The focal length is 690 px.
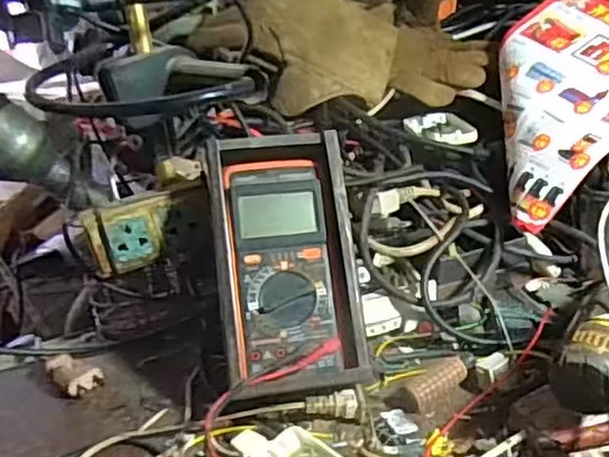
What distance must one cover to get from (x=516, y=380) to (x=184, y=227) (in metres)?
0.30

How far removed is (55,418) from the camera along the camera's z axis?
567mm

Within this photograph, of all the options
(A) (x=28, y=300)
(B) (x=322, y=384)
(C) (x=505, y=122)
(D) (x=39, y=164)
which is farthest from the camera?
(A) (x=28, y=300)

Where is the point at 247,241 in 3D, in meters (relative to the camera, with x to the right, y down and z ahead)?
(-0.042, 0.011, 0.557)

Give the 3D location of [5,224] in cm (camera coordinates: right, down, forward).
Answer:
(-74.4, -0.9, 190.0)

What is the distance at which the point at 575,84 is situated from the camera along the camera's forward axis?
657mm

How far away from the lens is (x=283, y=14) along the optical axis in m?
0.75

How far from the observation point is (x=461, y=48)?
786 millimetres

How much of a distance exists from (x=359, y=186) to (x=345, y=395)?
22.0 cm

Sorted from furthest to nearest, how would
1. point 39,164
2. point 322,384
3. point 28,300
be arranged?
point 28,300
point 39,164
point 322,384

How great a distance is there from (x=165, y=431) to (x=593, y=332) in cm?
32.1

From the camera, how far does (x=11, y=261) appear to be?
189.9cm

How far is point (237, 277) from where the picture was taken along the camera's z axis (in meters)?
0.55

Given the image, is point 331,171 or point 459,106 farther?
point 459,106

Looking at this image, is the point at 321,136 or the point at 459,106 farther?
the point at 459,106

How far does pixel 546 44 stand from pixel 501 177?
6.43 inches

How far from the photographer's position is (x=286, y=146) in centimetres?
57.4

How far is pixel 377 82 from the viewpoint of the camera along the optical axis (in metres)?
0.76

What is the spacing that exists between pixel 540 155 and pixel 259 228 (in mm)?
265

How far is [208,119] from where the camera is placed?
2.278ft

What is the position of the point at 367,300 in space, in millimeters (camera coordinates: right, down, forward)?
(56, 62, 591)

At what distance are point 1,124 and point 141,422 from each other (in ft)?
0.82

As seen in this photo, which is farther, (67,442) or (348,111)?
(348,111)
